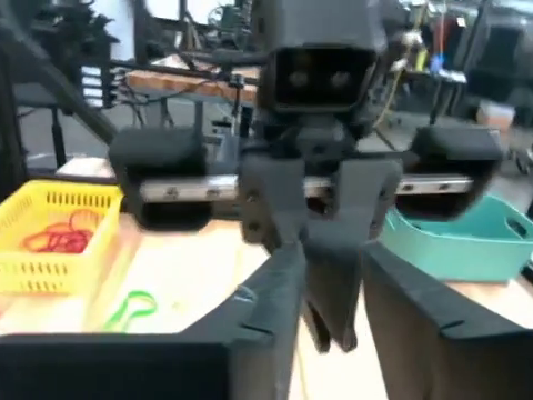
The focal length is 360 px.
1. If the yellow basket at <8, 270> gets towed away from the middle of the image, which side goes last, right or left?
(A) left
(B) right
B
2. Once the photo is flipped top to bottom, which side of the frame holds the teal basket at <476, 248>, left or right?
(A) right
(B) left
A
